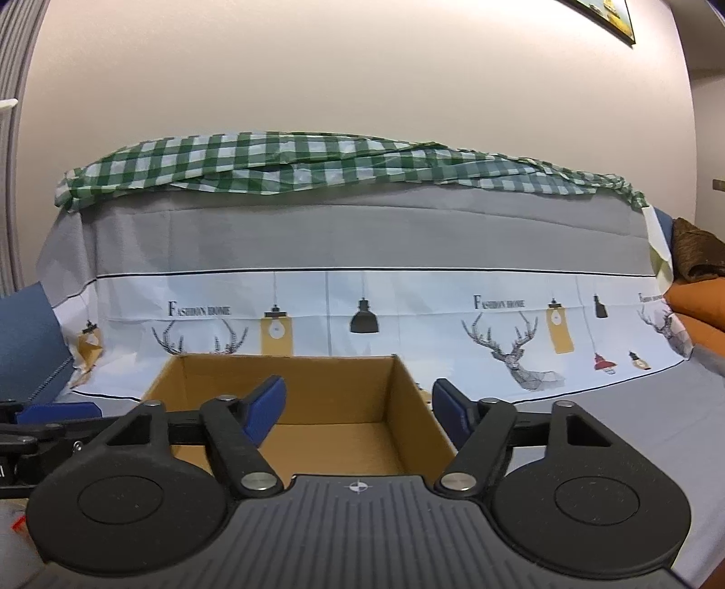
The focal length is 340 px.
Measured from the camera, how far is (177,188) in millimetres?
555

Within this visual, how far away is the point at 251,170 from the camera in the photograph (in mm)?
583

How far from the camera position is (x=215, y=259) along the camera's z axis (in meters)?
0.599

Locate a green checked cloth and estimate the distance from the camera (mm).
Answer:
(316, 162), 616 mm

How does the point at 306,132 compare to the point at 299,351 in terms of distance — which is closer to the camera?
the point at 299,351

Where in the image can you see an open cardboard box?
[335,386]

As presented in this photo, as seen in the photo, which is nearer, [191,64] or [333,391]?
[333,391]

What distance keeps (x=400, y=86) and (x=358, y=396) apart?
0.729 m

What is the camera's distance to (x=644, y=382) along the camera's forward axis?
1.777ft

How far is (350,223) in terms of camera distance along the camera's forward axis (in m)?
0.639

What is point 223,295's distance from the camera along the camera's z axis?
604 mm

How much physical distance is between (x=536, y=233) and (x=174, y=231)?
0.791 metres

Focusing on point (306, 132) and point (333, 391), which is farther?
point (306, 132)

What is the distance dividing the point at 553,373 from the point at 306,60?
90.0cm

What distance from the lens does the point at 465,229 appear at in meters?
0.680

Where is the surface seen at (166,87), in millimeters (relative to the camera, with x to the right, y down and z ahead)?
(-480, -537, 609)

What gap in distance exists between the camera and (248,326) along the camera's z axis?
611mm

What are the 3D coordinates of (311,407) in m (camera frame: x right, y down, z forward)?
(-0.061, 0.131, 0.414)

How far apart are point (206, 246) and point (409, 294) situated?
0.404 metres
